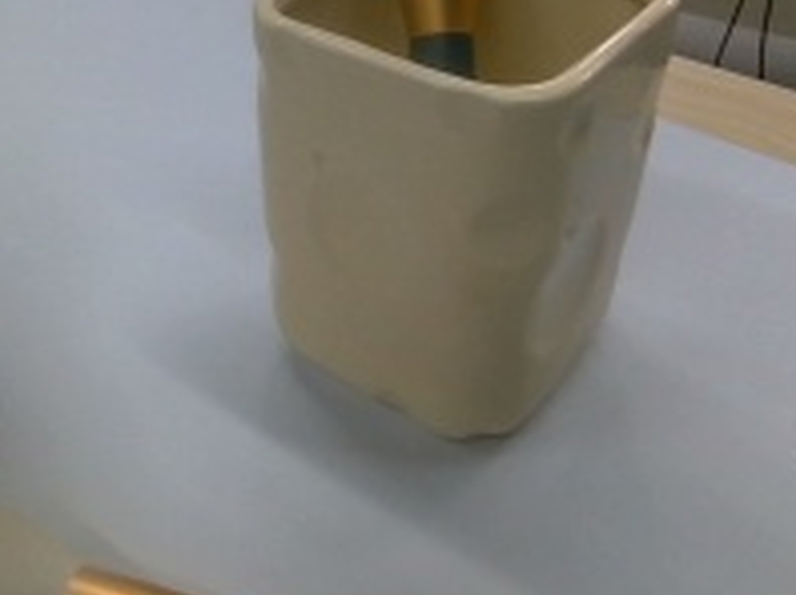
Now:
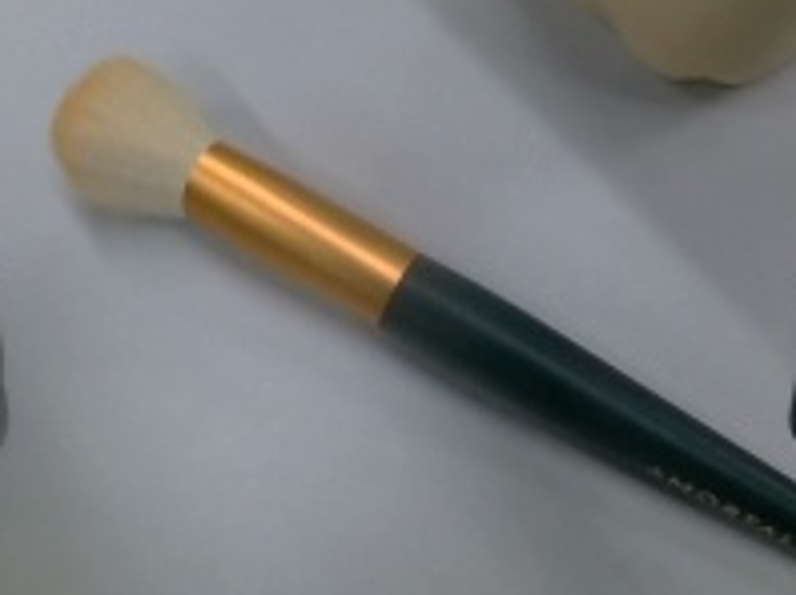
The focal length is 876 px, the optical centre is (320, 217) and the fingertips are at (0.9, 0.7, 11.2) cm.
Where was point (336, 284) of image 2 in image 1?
out of view
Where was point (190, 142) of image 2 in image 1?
[59, 568]
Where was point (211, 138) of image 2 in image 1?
[77, 562]
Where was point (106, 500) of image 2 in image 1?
out of view
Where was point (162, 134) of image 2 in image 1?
[32, 566]
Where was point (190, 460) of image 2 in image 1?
out of view
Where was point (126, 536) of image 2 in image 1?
out of view
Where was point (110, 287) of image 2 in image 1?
out of view
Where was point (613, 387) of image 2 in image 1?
out of view
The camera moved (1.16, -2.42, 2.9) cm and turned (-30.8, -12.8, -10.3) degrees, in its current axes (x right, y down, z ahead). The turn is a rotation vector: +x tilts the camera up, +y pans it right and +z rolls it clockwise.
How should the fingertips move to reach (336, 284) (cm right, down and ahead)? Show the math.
Same point in image 1: out of view, so can't triangulate
Depth ≈ 16.9 cm
Right of the camera = (x − centre x) × depth ÷ focal length = (336 − 320) × 16.9 ÷ 876 = 0.3 cm
Down from the camera = (y − centre y) × depth ÷ focal length = (284 − 217) × 16.9 ÷ 876 = 1.3 cm
From the fingertips = (right, down, depth) − fingertips = (0.3, 1.3, 16.9) − (0.9, 0.7, 11.2) = (-0.6, 0.6, 5.7) cm
Is that point where the fingertips would close? no
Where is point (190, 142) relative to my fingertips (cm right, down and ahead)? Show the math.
Same point in image 1: (59, 568)
Lens distortion: small
Corrected for the turn = (59, 568) rotated by (30.8, 12.8, 10.3) degrees = (261, 45)
Disparity in y = 45 − 142 = -97 px
Pixels from centre = 45 − 217 = -172 px
Depth = (focal length × move down − pixels from centre × move ahead) ÷ disparity = (876 × (-2.42) − (-172) × 2.9) ÷ (-97) = (-2119.92 − (-498.8)) ÷ (-97) = -1621.12 ÷ (-97) = 16.7 cm
Right of the camera = (x − centre x) × depth ÷ focal length = (190 − 320) × 16.7 ÷ 876 = -2.5 cm
Down from the camera = (y − centre y) × depth ÷ focal length = (142 − 217) × 16.7 ÷ 876 = -1.4 cm
From the fingertips = (right, down, depth) − fingertips = (-2.5, -1.4, 16.7) − (0.9, 0.7, 11.2) = (-3.4, -2.1, 5.5) cm
Is that point where the fingertips would close? no
